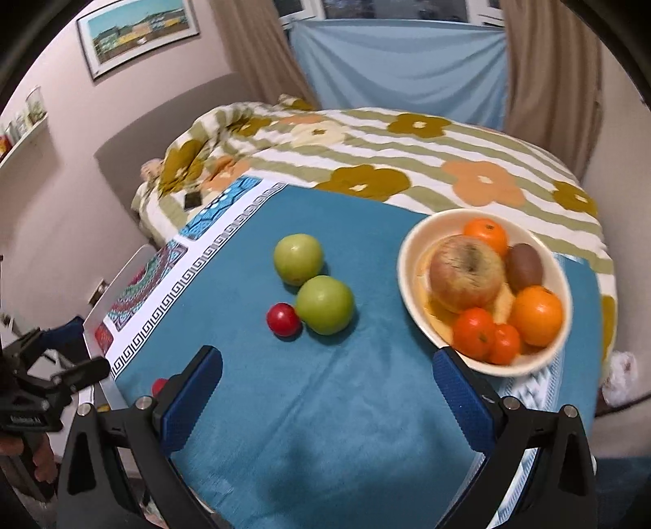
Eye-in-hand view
The z-distance from the camera to the kiwi located at (525,267) is 8 inches.
From the lens, the cream bowl located at (411,280) is about 9 inches away.
In camera coordinates, the flowered blanket located at (366,154) has a depth of 32 inches.
Of the red tomato located at (283,320) and the reddish apple located at (466,270), the one nearer the lens is the reddish apple.
Measured from the camera, the farther of point (235,81) and the teal cloth located at (346,407) is point (235,81).
Taking depth into account, the kiwi located at (525,267) and the red tomato located at (283,320) are 10 inches apart.
The actual distance between the cream bowl located at (411,280) and point (236,463) is close to 9 inches.
